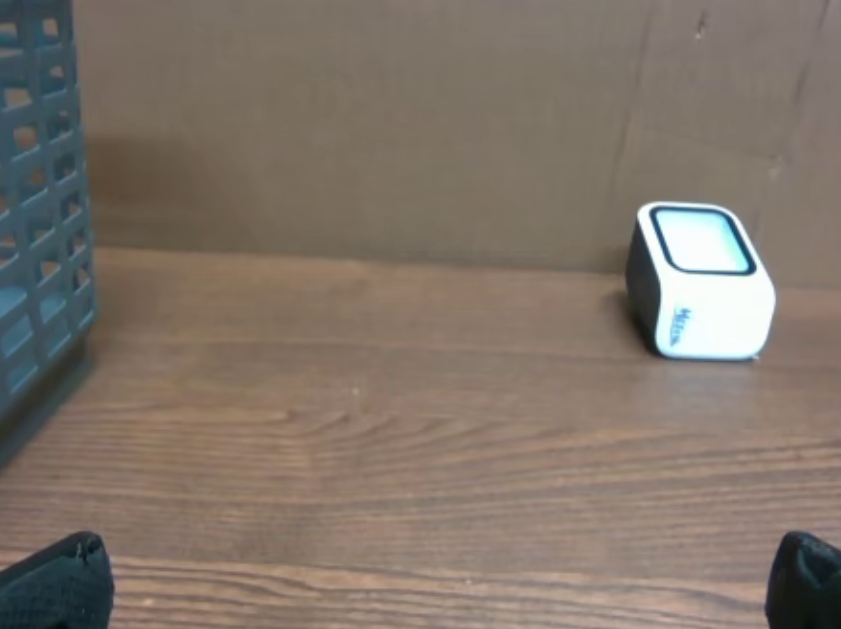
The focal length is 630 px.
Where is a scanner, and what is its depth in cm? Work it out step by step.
Position in the image: (701, 280)
Edges: (626, 280), (770, 280)
Apparent span = 770 - 626 = 144 px
Real span ~ 10.9 cm
Distance from the camera = focal length * real span / apparent span = 630 * 10.9 / 144 = 47.7 cm
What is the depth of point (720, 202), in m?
0.588
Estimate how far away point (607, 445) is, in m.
0.381
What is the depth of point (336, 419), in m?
0.389
